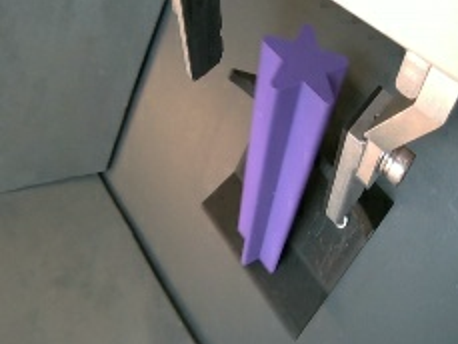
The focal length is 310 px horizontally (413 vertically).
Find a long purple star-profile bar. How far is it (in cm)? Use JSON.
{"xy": [299, 83], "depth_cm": 14.2}
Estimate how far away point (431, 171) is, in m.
0.22
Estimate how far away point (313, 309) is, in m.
0.25
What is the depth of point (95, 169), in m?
0.41
